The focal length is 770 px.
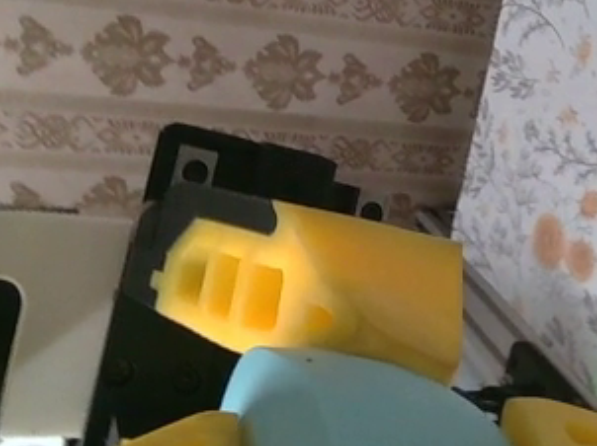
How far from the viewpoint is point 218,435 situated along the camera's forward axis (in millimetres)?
87

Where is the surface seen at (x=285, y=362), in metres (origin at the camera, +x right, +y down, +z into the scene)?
(-0.001, 0.016, 0.093)

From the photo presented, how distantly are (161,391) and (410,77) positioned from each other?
1.896 ft

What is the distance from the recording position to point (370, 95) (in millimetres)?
710

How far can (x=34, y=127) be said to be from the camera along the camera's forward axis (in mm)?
656

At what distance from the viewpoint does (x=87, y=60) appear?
0.642m

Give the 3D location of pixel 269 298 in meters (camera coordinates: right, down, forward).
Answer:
(-0.004, 0.012, 0.128)

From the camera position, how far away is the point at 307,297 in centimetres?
11.7

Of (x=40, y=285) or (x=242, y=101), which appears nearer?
(x=40, y=285)

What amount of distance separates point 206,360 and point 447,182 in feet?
2.021

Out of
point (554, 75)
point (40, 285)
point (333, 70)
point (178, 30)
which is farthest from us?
point (333, 70)

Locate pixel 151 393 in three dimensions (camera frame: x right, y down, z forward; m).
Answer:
(-0.032, 0.037, 0.177)

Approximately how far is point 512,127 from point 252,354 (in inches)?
21.00

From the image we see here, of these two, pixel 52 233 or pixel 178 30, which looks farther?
pixel 178 30

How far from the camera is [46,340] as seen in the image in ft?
0.593

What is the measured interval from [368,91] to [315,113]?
0.177ft

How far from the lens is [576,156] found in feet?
1.702

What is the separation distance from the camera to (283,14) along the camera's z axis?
661 mm

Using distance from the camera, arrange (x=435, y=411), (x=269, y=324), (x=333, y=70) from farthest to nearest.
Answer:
1. (x=333, y=70)
2. (x=269, y=324)
3. (x=435, y=411)

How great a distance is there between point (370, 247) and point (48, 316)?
9.1 centimetres

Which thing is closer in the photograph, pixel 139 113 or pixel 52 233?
pixel 52 233

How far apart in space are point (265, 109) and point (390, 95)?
4.66 inches

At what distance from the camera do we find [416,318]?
0.113 metres
